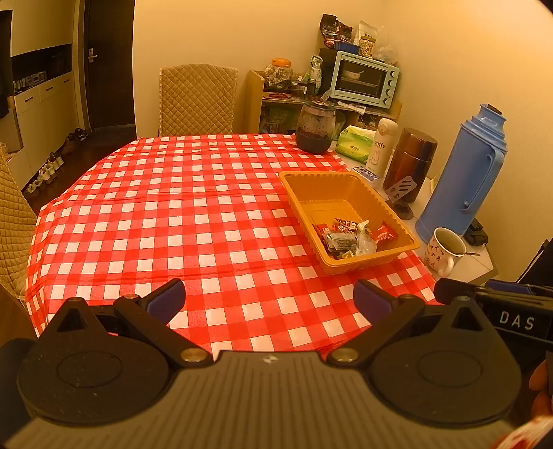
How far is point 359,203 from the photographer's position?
591mm

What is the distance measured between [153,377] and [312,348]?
1.080ft

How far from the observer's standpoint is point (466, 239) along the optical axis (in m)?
0.571

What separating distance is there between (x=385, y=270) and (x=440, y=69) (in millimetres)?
1232

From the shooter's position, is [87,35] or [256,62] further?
[87,35]

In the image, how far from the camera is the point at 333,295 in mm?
406

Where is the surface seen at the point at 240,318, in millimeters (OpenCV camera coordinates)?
(-42, 146, 356)

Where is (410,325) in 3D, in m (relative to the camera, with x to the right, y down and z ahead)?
(0.049, 0.037, 0.074)

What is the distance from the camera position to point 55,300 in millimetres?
304

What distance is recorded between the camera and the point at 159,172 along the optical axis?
63.6cm

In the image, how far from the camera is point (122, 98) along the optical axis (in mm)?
2559

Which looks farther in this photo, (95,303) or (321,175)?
(321,175)

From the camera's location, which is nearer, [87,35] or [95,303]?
[95,303]

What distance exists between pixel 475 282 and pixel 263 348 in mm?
514

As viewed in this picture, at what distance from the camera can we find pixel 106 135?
2.575 meters

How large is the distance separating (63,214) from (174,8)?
4.507ft

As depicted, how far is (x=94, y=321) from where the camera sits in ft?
0.217
